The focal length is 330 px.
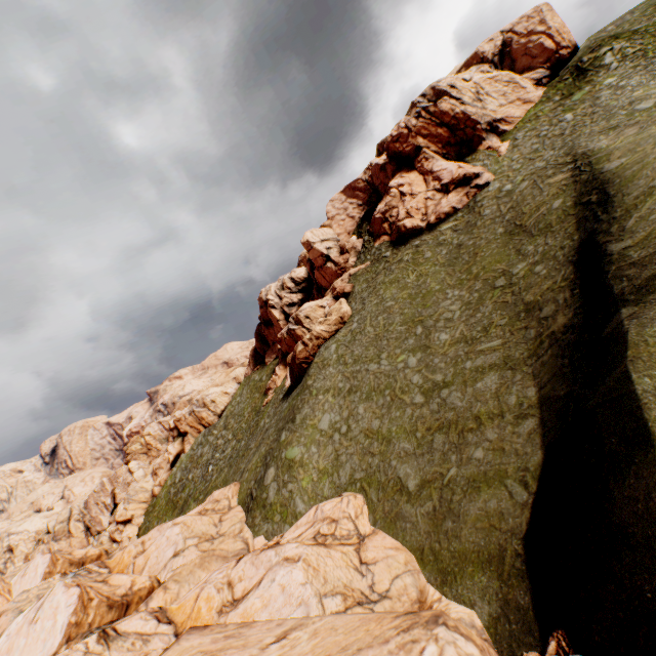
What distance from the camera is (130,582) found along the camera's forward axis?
58.1 ft

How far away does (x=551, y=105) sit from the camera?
3616 cm

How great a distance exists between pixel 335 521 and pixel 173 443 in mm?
54268

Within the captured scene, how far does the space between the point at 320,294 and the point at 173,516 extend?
39291 mm

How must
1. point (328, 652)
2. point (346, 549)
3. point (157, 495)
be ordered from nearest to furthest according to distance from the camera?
point (328, 652)
point (346, 549)
point (157, 495)

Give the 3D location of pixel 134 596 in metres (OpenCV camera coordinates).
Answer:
(-10.10, 14.01, 17.14)

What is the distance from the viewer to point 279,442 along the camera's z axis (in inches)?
1160

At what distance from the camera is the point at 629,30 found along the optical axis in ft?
110

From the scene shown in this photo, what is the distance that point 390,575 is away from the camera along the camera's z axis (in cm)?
1460

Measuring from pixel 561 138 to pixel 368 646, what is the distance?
3938cm

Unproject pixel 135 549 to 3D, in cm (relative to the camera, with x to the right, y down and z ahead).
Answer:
(-1539, 1777, 2627)

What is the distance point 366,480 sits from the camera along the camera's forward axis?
844 inches

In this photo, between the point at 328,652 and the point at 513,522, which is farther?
the point at 513,522

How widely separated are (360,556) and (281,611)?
14.5 ft

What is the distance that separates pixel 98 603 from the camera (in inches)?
615

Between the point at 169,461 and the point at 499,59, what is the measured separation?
8118cm

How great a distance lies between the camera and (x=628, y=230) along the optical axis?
14.8 metres

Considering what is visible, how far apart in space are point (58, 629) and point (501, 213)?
39264 mm

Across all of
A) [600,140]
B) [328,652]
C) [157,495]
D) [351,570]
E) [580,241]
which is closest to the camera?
[328,652]

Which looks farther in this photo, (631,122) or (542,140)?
(542,140)

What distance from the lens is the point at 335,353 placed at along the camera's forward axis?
110 ft

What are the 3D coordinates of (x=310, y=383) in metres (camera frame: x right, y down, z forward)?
(-1.78, 5.56, 32.62)
